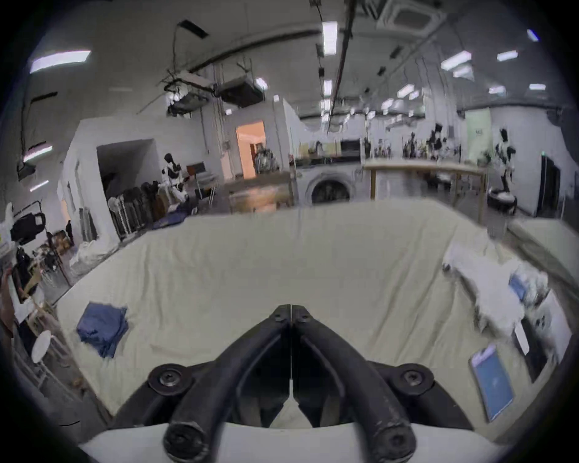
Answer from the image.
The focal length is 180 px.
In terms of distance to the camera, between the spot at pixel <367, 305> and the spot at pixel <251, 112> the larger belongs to the spot at pixel <251, 112>.
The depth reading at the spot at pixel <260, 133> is 19.4 ft.
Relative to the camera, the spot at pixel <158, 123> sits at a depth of 11.8 ft.
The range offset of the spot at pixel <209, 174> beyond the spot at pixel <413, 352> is 18.4 ft.
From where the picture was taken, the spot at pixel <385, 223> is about 2.2 ft away.
